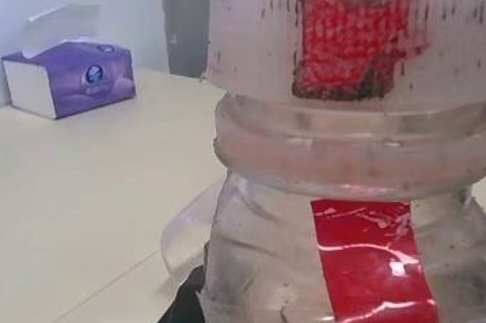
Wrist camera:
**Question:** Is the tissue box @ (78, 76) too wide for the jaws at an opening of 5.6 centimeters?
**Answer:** yes

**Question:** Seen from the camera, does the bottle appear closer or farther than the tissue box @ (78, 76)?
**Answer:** closer

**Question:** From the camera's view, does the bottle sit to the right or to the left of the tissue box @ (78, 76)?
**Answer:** right

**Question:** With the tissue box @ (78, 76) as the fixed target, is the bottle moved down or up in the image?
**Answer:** up

